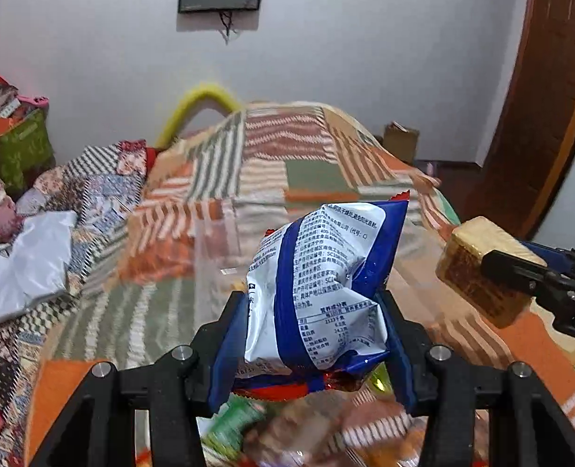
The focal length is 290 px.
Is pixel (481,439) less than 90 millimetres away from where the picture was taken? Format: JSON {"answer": false}
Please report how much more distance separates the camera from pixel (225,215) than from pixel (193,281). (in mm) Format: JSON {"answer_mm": 76}
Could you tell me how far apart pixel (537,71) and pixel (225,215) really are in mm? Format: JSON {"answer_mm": 2293}
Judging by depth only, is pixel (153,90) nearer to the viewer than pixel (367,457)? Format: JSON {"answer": false}
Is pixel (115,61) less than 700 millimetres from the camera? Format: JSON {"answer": false}
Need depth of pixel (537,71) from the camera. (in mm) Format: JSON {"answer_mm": 1203}
